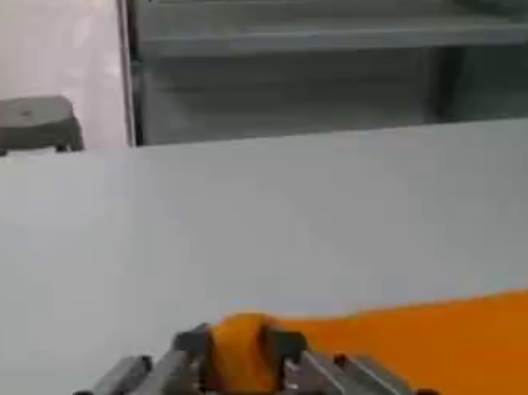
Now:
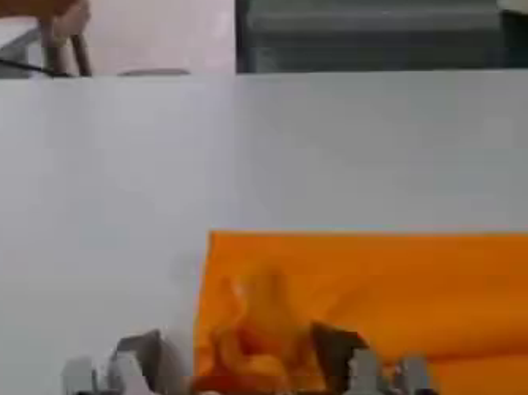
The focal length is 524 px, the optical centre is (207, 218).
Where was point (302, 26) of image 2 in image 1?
[202, 48]
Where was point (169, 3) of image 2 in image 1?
[35, 18]
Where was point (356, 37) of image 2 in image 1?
[250, 54]
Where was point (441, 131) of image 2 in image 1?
[514, 247]
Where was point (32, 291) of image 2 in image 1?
out of view
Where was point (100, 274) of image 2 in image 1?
out of view
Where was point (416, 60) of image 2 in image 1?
[312, 77]
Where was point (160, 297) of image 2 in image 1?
out of view
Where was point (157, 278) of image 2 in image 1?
out of view
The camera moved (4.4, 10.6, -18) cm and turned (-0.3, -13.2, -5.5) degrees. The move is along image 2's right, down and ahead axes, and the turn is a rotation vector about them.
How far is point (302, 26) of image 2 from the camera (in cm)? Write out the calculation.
In image 1: (202, 48)
Lens distortion: small
Without the rotation = (202, 48) rotated by (0.3, 13.2, 5.5) degrees = (342, 46)
Shift in x = 342 - 302 = 40 px
Pixels from centre = 342 - 207 = 135 px
Depth = (focal length * move right - pixels from centre * move ahead) / shift = (524 * 4.4 - 135 * (-18)) / 40 = (2305.6 - (-2430)) / 40 = 4735.6 / 40 = 118.4 cm
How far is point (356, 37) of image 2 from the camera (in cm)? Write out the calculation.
In image 1: (250, 54)
Lens distortion: small
Without the rotation = (250, 54) rotated by (0.3, 13.2, 5.5) degrees = (393, 54)
Shift in x = 393 - 356 = 37 px
Pixels from centre = 393 - 207 = 186 px
Depth = (focal length * move right - pixels from centre * move ahead) / shift = (524 * 4.4 - 186 * (-18)) / 37 = (2305.6 - (-3348)) / 37 = 5653.6 / 37 = 152.8 cm
